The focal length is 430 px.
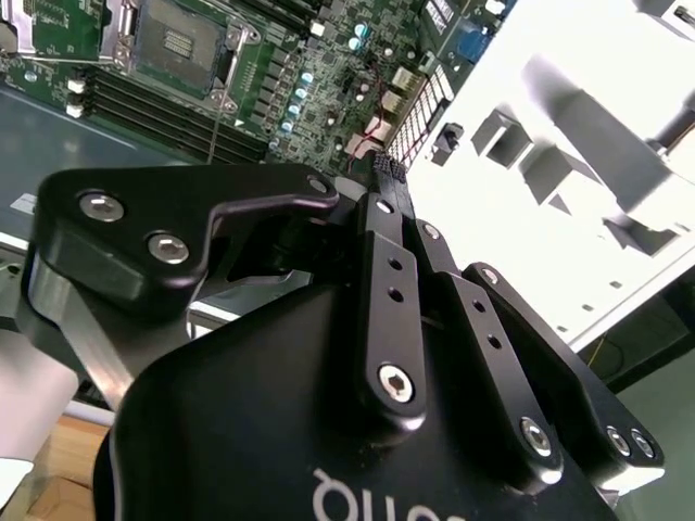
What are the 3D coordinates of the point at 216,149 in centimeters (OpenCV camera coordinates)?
(-10.4, -8.9, 35.0)

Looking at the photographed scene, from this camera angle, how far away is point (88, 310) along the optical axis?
0.07 metres

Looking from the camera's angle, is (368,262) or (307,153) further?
(307,153)

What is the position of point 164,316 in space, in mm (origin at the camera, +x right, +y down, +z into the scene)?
(-31, 10, 74)

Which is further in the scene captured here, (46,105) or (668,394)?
(668,394)

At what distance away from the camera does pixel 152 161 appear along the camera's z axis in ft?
1.14

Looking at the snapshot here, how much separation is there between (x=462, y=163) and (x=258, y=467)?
351mm

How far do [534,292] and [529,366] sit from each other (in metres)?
0.38

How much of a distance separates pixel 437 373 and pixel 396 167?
0.319ft

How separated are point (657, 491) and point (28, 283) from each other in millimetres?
2151

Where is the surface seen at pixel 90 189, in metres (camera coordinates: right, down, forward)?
(-0.045, -0.012, 0.076)

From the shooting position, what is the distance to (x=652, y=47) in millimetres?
302

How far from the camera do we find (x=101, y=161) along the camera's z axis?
0.34 metres

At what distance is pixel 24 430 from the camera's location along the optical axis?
38.4 centimetres

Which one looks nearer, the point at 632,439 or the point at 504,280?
the point at 632,439

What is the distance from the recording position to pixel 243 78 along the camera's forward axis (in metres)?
0.32

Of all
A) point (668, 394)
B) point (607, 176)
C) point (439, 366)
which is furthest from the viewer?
point (668, 394)

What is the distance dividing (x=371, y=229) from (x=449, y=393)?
4.6 cm

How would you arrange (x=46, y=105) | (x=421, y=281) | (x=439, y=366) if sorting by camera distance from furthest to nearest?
(x=46, y=105)
(x=421, y=281)
(x=439, y=366)

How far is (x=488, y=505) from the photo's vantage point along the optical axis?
69 mm

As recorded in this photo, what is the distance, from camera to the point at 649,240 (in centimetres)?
37.5

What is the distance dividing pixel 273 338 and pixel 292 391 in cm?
1.1

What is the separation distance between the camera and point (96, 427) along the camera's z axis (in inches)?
39.16
